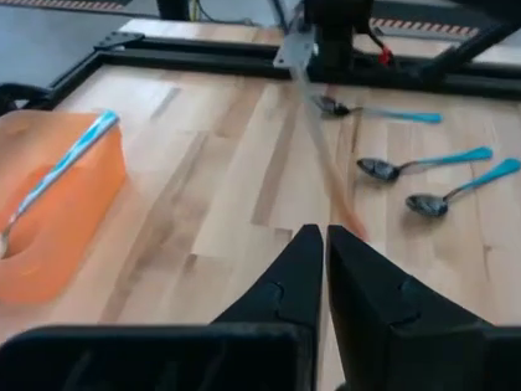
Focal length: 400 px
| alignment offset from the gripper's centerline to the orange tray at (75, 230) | 20.2 centimetres left; 11.7 centimetres down. |
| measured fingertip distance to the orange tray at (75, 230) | 32.2 centimetres. |
